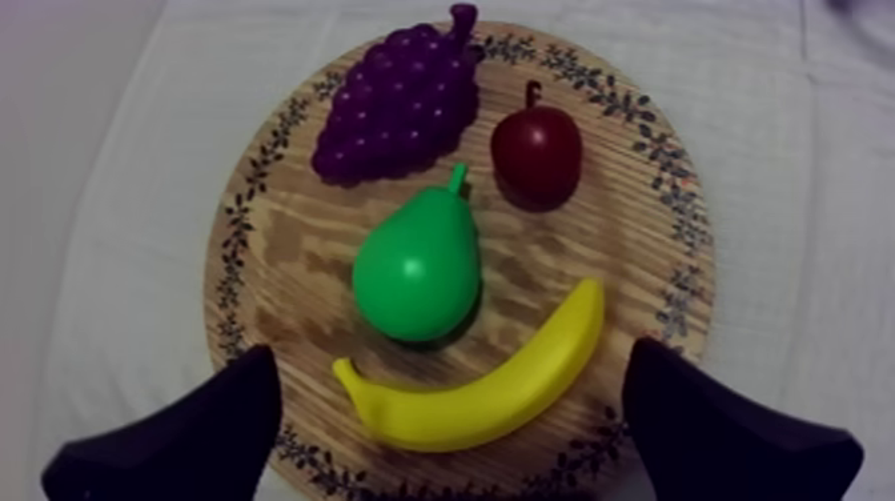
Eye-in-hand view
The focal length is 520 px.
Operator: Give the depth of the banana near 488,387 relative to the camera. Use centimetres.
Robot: It's about 24.9 cm away.
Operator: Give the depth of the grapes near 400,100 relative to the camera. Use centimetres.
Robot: It's about 28.3 cm away.
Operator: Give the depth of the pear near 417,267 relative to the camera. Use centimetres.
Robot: It's about 24.8 cm away.
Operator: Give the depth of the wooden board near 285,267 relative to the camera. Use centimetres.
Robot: It's about 33.4 cm away.
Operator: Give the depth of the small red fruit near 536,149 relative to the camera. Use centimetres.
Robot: It's about 25.9 cm away.
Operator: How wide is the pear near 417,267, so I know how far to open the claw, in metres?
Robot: About 0.064 m.
